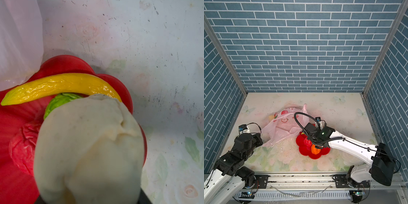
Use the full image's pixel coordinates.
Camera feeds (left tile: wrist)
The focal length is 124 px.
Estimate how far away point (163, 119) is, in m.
0.262
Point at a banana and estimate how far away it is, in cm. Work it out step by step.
Location: (61, 86)
Endpoints: (10, 90), (112, 87)
Apparent size = √((112 − 10)² + (90 − 87)²) = 102 px
Actual size ≈ 14.5 cm
Depth = focal length × actual size / apparent size = 124 × 14.5 / 102 = 17.6 cm
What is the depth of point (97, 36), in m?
0.267
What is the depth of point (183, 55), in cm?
29.1
